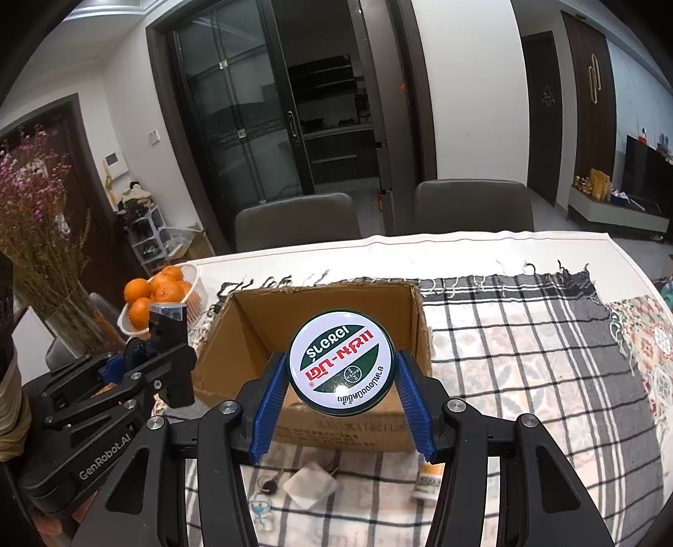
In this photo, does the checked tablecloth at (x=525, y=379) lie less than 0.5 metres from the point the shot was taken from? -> yes
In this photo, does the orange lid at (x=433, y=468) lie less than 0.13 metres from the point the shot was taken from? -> no
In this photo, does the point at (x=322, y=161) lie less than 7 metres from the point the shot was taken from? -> yes
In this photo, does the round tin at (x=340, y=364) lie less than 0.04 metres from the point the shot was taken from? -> no
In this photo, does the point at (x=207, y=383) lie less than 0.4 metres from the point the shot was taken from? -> yes
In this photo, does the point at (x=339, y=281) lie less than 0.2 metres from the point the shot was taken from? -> no
